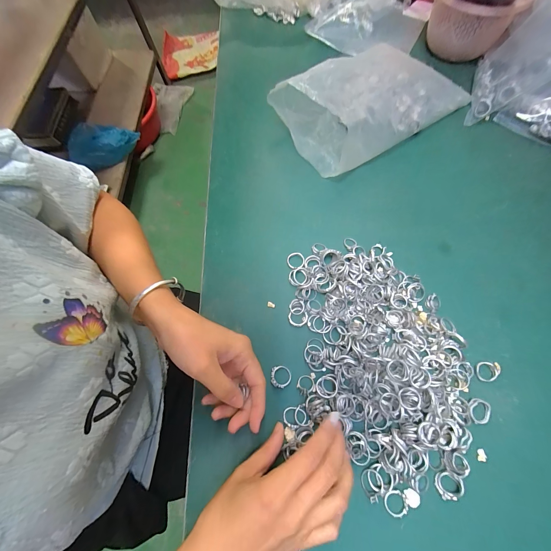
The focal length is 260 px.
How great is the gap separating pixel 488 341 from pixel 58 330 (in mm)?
405

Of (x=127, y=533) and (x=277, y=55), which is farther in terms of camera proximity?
(x=277, y=55)

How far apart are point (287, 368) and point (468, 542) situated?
211 mm

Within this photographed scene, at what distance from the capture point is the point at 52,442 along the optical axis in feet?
0.574

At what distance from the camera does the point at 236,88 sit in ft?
1.552

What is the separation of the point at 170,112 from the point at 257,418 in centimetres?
179.2

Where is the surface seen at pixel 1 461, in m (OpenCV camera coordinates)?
(-0.161, 0.109, 0.153)

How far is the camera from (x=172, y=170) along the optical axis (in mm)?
1337

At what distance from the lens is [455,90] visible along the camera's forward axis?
40.5cm

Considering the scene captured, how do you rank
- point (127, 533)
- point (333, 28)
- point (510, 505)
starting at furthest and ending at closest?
point (333, 28)
point (127, 533)
point (510, 505)

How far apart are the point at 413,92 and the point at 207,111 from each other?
51.61 inches

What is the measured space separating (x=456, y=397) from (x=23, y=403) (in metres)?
0.363

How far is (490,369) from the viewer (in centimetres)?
27.6

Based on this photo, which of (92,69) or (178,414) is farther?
(92,69)

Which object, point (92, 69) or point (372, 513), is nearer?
point (372, 513)

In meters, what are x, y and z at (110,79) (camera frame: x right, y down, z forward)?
(-0.853, -1.015, 1.348)

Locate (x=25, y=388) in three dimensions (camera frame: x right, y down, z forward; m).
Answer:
(-0.159, 0.072, 0.166)

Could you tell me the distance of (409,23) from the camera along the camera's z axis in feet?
1.552

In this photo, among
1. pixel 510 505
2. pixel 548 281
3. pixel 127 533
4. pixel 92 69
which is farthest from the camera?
pixel 92 69

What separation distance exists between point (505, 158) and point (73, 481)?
60.3cm

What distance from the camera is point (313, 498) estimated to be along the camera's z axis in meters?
0.195

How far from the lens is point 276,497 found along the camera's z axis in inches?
7.41

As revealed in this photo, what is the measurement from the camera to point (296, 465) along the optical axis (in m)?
0.201
